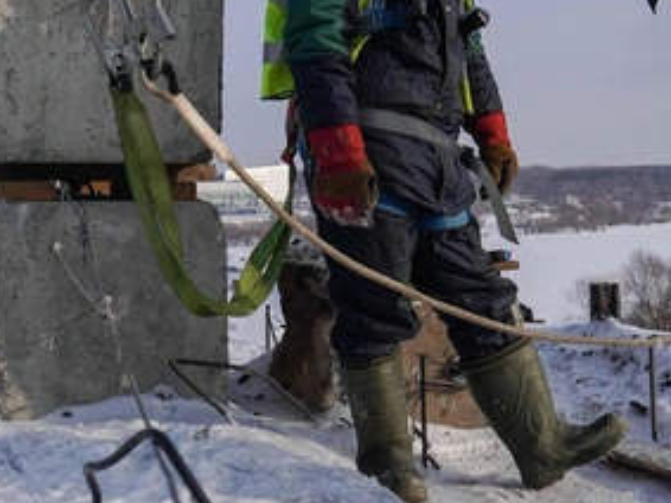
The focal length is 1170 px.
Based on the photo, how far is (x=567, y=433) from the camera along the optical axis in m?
3.27

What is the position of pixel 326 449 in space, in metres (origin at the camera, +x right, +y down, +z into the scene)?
(-0.02, 0.56, 3.42)

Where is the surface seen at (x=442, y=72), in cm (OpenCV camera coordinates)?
(29, -49, 319)

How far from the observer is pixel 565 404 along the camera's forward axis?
493 cm

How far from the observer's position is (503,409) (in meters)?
3.20

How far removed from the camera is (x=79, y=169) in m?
3.85

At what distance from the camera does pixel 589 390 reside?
201 inches

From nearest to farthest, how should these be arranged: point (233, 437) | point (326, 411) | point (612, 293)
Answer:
point (233, 437), point (326, 411), point (612, 293)

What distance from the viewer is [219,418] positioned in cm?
359

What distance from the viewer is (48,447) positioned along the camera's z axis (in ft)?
10.6

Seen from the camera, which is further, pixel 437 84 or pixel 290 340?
pixel 290 340

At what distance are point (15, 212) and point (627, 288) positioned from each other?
41869 mm

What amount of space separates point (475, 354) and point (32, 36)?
1691 mm

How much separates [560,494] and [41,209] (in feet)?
5.76

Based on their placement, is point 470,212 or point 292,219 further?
point 470,212

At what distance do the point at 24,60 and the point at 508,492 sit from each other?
1957mm

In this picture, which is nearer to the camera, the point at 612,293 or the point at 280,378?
the point at 280,378

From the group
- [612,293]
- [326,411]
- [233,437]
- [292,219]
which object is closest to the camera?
[292,219]

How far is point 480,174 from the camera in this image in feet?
11.4

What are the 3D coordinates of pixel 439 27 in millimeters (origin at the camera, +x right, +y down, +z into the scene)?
(286, -617, 3174)

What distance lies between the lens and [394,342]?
315 centimetres

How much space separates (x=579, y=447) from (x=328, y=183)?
103 centimetres

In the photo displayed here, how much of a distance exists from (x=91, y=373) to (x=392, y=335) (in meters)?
1.08
